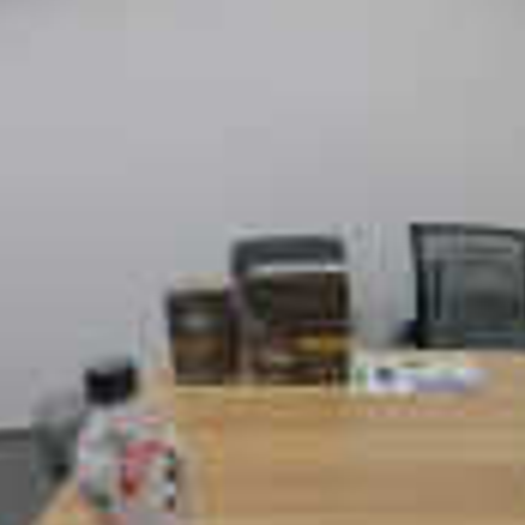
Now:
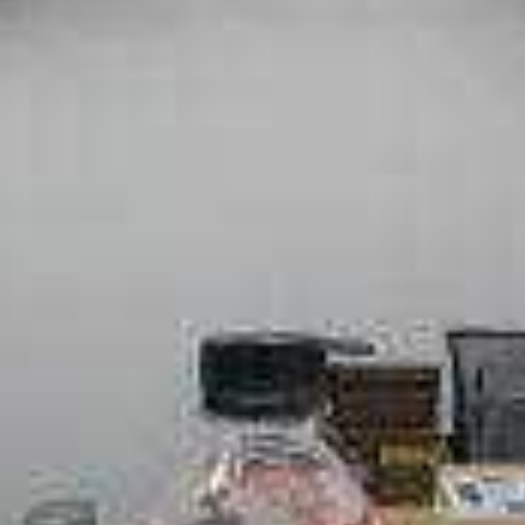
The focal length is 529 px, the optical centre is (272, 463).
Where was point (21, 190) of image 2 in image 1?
[6, 120]
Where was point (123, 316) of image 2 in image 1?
[111, 224]
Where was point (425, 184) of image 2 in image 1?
[392, 88]
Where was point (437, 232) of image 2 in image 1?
[405, 132]
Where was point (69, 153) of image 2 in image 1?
[49, 82]
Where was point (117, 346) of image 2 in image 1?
[107, 252]
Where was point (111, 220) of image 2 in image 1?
[94, 138]
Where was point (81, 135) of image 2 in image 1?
[59, 65]
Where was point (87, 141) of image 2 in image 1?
[66, 70]
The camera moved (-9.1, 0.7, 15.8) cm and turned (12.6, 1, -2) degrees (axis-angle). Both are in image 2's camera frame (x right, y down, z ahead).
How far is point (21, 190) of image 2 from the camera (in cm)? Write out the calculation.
Same point in image 1: (6, 120)
Lens distortion: too large to triangulate
Estimated depth ≈ 164.1 cm
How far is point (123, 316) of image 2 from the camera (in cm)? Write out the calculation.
Same point in image 1: (111, 224)
Lens distortion: too large to triangulate
Estimated depth ≈ 177.8 cm
